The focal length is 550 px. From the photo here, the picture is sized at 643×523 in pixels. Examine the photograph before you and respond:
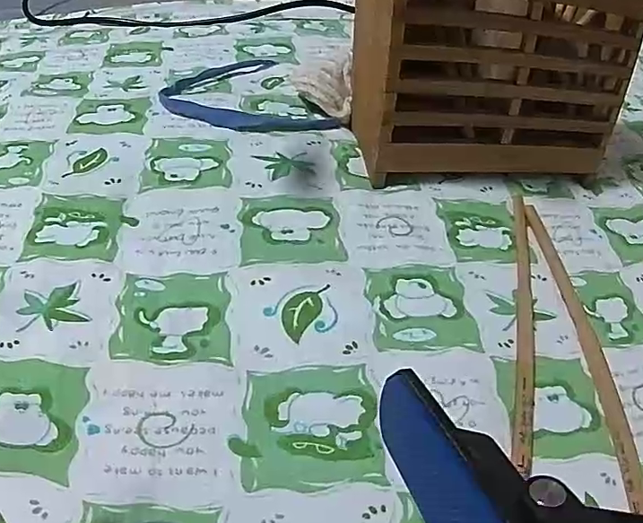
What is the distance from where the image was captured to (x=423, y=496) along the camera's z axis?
102 mm

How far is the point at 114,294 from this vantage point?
20.1cm

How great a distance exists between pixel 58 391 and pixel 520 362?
168 millimetres

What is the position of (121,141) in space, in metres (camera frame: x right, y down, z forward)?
(-0.105, -0.064, 0.274)

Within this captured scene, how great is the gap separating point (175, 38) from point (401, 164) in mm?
225

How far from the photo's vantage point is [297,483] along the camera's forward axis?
159 millimetres

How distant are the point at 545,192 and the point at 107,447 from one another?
0.248 meters

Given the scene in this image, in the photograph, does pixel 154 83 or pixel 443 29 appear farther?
pixel 154 83

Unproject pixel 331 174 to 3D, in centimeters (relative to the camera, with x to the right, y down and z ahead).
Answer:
(0.6, -4.3, 27.4)

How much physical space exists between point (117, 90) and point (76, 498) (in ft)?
0.868

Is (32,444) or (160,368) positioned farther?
(160,368)

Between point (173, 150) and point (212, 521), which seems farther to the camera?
point (173, 150)

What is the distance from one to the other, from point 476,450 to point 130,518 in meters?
0.103

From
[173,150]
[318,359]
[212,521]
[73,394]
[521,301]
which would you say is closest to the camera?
[212,521]

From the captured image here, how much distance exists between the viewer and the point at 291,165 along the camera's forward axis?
27.5cm

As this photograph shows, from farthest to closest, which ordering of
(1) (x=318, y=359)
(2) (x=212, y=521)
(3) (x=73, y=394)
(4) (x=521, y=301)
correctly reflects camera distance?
(4) (x=521, y=301)
(1) (x=318, y=359)
(3) (x=73, y=394)
(2) (x=212, y=521)

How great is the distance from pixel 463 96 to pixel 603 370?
5.50 inches

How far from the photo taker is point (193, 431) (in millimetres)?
166

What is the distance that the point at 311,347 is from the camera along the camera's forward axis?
7.75 inches

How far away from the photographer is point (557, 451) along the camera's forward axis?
0.581ft

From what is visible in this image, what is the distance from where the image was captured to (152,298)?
0.203 m

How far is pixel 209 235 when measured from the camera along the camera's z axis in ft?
0.758

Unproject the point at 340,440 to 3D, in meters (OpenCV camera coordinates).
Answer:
(0.008, 0.057, 0.172)
